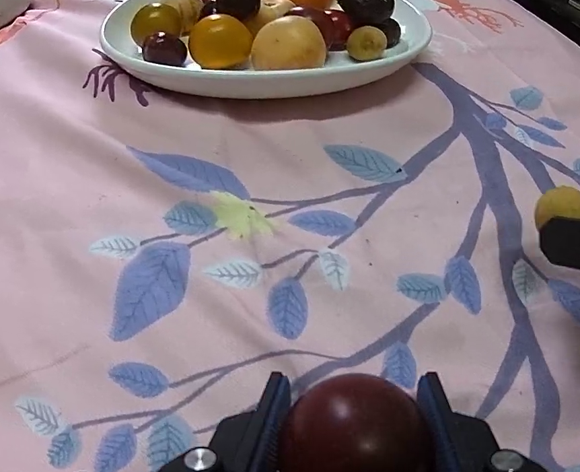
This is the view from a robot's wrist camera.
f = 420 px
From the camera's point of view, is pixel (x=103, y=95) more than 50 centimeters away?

No

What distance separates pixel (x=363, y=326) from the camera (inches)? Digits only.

6.0

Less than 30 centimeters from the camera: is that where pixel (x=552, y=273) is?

Yes

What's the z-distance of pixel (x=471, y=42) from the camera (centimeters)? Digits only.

33.9

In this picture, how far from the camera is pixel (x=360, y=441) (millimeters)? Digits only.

82

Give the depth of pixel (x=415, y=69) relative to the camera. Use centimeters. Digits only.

29.5

